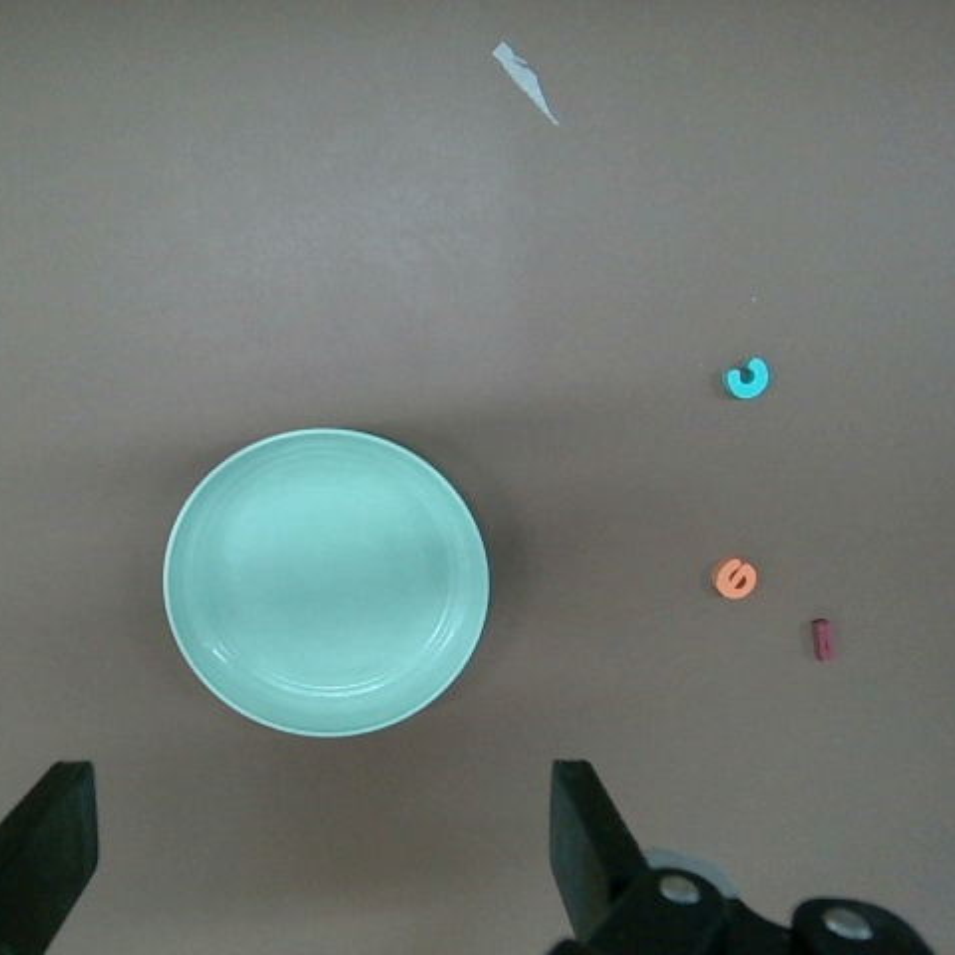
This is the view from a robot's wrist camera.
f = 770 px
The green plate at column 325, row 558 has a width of 19.7 centimeters.
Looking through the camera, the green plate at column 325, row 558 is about 48.7 centimeters away.
